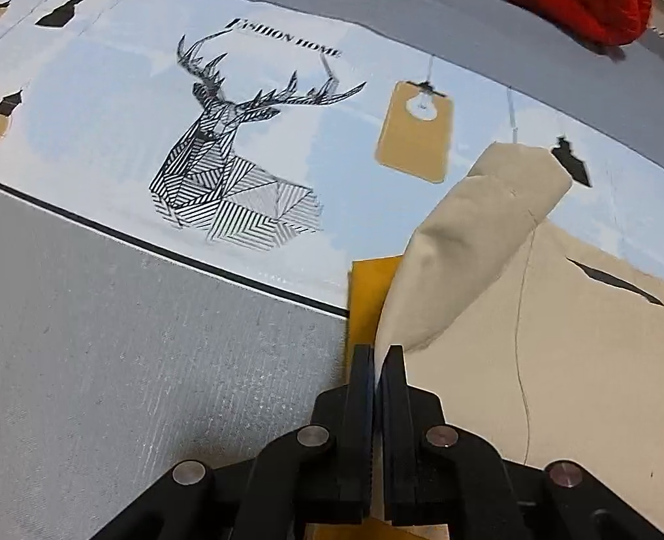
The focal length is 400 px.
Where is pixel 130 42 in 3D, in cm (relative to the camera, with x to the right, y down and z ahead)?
(-21.0, -22.0, 31.4)

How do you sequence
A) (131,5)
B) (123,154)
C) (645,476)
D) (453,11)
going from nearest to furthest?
(645,476), (123,154), (131,5), (453,11)

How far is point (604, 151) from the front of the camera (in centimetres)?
36.9

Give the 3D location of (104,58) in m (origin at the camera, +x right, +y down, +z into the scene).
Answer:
(-0.227, -0.197, 0.300)

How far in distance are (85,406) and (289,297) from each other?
14.2 centimetres

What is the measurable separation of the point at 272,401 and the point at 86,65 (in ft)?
1.132

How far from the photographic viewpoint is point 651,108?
1.522 feet

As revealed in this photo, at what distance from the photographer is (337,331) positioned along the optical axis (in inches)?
9.18

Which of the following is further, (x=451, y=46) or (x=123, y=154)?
(x=451, y=46)

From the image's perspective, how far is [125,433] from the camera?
7.33 inches

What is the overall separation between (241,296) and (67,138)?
0.202 metres

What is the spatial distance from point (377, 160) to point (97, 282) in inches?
8.56

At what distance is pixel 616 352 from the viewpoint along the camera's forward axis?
0.713 feet

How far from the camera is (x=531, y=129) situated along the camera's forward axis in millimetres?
353

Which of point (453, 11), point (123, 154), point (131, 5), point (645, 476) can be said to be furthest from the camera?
point (453, 11)

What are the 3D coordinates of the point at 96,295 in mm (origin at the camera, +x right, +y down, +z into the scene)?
(-146, 17, 216)

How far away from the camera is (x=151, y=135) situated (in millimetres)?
271

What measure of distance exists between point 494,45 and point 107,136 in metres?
0.452

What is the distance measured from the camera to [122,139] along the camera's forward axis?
0.871ft

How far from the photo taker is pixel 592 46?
0.513m

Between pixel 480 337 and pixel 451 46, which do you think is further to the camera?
pixel 451 46

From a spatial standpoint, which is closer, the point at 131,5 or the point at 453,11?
the point at 131,5

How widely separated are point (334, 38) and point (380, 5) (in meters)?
0.114
